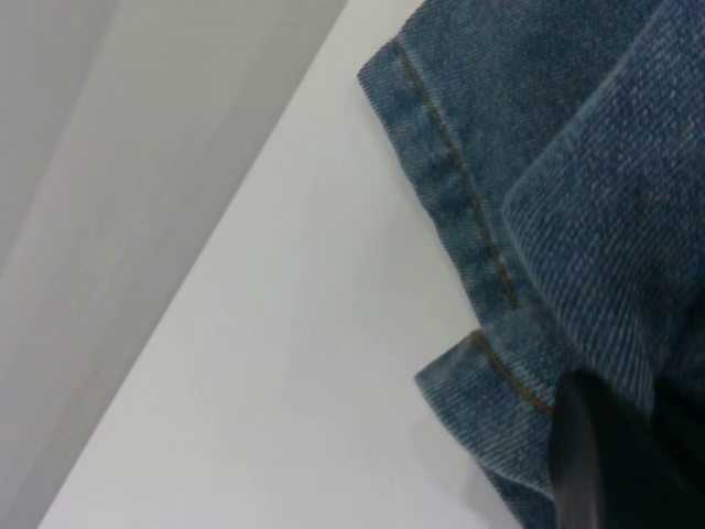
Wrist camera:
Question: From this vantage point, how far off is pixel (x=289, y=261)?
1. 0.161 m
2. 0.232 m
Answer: 2.

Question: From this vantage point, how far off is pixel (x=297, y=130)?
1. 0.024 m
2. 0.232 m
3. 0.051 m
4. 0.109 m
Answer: 2.

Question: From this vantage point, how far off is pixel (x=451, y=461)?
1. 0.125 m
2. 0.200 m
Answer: 2.

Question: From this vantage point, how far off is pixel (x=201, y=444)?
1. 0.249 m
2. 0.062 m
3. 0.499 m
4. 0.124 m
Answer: 1.

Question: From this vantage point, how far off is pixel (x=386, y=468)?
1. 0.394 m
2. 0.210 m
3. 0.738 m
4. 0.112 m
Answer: 2.

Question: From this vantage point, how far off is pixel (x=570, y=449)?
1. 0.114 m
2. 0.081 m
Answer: 1.

